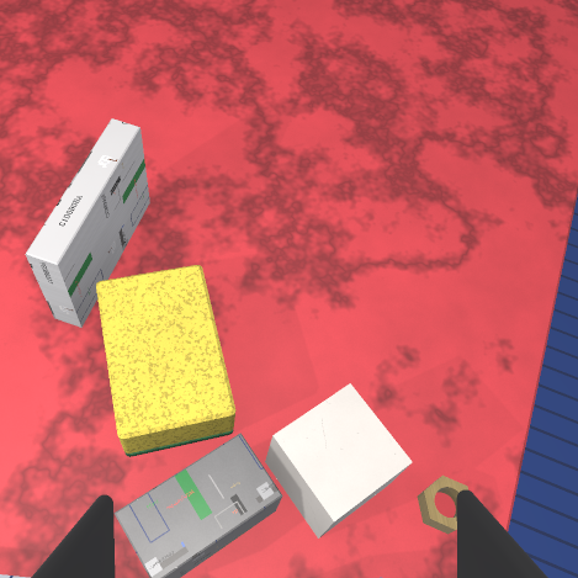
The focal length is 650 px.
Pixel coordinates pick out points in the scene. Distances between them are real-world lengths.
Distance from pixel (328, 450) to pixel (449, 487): 3.3 inches
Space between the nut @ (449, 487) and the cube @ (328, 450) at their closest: 0.7 inches
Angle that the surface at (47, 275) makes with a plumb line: 0 degrees
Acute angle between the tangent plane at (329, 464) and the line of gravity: 90 degrees
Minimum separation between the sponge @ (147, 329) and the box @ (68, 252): 0.3 inches
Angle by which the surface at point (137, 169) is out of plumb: 0 degrees
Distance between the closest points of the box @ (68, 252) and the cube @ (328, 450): 5.5 inches
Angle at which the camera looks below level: 60 degrees
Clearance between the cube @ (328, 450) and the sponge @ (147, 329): 1.0 inches
